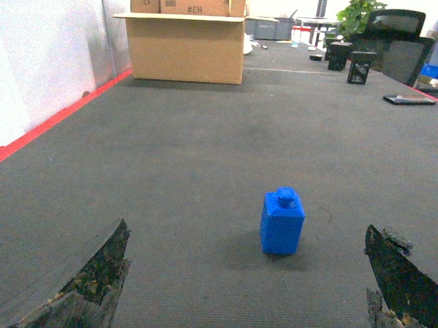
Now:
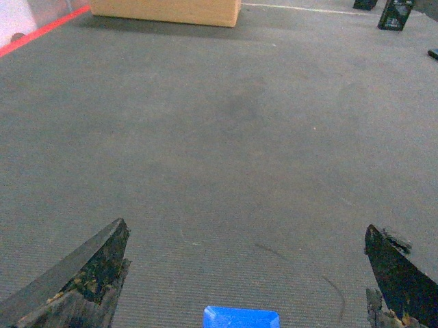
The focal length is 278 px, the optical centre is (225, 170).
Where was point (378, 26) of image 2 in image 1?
[347, 81]
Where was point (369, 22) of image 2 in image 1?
[340, 78]
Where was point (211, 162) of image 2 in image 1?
[244, 159]
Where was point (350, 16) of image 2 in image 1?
[326, 75]
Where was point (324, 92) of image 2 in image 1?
[311, 122]
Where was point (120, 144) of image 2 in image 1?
[184, 151]
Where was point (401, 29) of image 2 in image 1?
[364, 83]
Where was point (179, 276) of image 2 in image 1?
[240, 207]
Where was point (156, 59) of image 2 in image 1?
[190, 105]
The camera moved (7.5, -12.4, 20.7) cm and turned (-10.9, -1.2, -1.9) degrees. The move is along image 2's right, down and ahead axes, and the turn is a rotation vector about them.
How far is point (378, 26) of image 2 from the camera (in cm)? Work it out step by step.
Same point in image 1: (347, 81)
Lens distortion: small
Without the rotation = (347, 81) rotated by (10.9, 1.2, 1.9) degrees = (369, 22)
Disparity in x = 369 − 378 = -9 px, too small to triangulate
Depth ≈ 97.0 cm
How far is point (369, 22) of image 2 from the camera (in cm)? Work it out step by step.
Same point in image 1: (340, 78)
Lens distortion: small
Without the rotation = (340, 78) rotated by (10.9, 1.2, 1.9) degrees = (361, 18)
Disparity in x = 361 − 369 = -8 px, too small to triangulate
Depth ≈ 102.0 cm
